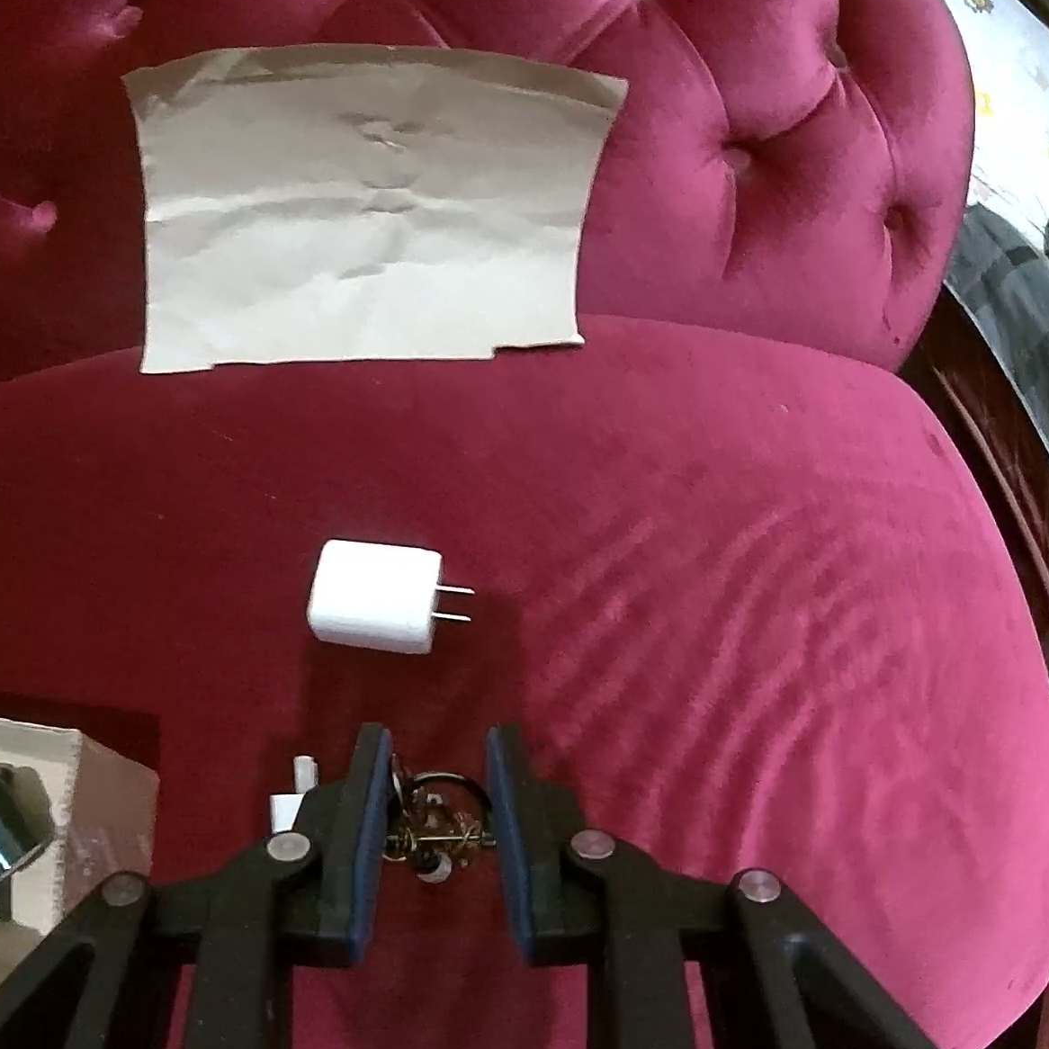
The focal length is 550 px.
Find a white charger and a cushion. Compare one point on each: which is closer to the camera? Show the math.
White charger: at (372, 596), depth: about 22.9 cm
Cushion: at (752, 616), depth: about 25.2 cm
Comparison: 22.9 < 25.2
Answer: white charger
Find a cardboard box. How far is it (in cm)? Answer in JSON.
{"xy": [82, 791], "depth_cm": 15.3}
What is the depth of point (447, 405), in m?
0.31
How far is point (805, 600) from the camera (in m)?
0.26
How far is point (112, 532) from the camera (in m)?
0.27
